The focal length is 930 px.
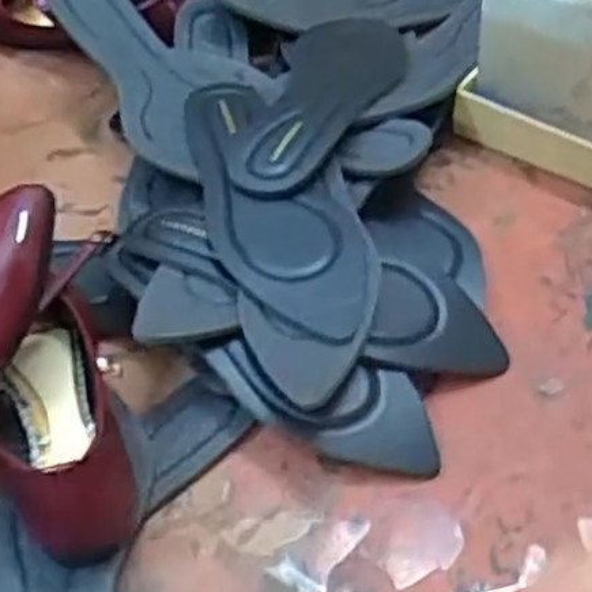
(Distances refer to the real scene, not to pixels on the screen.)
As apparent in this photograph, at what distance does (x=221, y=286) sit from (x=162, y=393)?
7.4 cm

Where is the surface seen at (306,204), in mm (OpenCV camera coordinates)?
(7, -52, 542)

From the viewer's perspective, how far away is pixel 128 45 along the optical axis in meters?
0.67

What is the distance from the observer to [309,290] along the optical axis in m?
0.50

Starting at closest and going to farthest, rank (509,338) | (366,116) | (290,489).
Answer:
1. (290,489)
2. (509,338)
3. (366,116)

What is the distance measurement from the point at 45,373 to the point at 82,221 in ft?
0.47

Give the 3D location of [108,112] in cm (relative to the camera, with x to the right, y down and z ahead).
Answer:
(-13.5, -13.2, 70.7)

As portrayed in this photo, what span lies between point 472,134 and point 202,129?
0.19 metres

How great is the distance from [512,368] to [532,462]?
0.06 m

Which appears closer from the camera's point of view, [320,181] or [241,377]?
[241,377]

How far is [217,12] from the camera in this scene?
0.68 m

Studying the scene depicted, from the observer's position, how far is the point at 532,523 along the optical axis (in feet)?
1.49

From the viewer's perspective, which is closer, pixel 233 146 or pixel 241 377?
pixel 241 377

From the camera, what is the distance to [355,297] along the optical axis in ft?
1.61

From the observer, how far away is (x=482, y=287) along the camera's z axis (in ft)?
1.81

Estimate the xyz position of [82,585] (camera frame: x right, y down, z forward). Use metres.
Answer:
(-0.100, 0.137, 0.438)

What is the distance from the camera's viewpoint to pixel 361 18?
71.8cm

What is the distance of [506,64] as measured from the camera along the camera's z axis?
0.60 metres

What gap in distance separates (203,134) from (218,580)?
282mm

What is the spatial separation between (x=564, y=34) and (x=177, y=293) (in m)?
0.28

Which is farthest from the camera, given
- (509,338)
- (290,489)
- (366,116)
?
(366,116)

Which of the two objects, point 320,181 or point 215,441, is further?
point 320,181

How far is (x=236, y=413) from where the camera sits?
49.8cm
